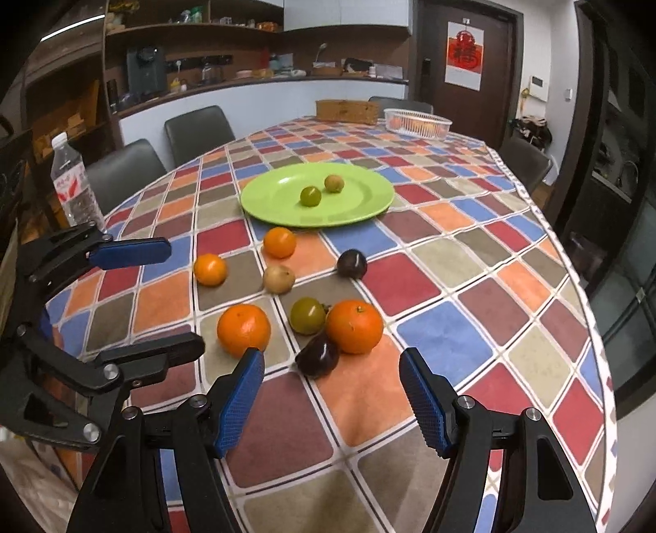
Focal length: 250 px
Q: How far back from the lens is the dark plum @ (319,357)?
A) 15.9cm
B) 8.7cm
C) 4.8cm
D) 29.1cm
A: A) 15.9cm
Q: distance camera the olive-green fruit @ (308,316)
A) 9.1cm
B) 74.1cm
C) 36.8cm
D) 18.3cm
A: D) 18.3cm
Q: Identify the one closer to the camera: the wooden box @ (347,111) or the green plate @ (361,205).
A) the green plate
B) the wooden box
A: A) the green plate
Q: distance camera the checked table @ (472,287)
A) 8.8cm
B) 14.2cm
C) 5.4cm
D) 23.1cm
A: D) 23.1cm
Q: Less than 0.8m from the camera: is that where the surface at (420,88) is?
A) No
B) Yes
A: A) No
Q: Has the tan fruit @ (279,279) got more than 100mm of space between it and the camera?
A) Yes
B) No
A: A) Yes
